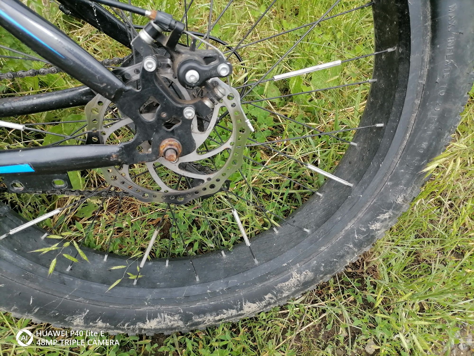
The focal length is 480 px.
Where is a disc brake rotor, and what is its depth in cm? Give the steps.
Position in the image: (186, 161)
Opposite edges: (88, 140), (244, 146)
Size in pixels = √((244 − 88)² + (146 − 140)²) = 156 px
Physical size ≈ 16.3 cm
Distance = focal length × physical size ÷ size in pixels = 480 × 16.3 ÷ 156 = 50.2 cm
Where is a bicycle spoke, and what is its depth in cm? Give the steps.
Position in the image: (318, 67)
Opposite edges: (235, 88), (396, 48)
Size in pixels = √((396 − 235)² + (88 − 48)²) = 166 px
Physical size ≈ 17.2 cm
Distance = focal length × physical size ÷ size in pixels = 480 × 17.2 ÷ 166 = 49.7 cm
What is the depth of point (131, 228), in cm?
62.5
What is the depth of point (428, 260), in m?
0.620
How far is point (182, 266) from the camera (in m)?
0.588
